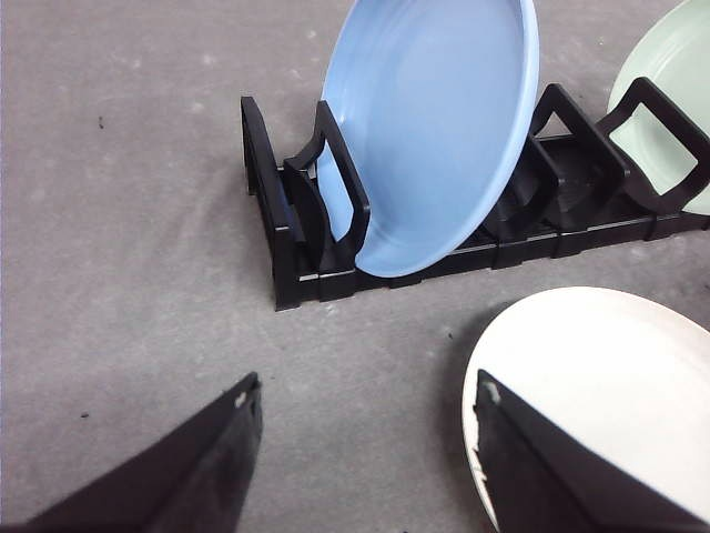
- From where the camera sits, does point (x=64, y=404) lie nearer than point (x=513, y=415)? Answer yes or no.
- No
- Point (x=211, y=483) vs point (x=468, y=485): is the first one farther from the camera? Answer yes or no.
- No
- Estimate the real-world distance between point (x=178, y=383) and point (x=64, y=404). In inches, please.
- 2.3 inches
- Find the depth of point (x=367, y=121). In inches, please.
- 14.5 inches
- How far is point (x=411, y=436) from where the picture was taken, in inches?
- 11.5 inches
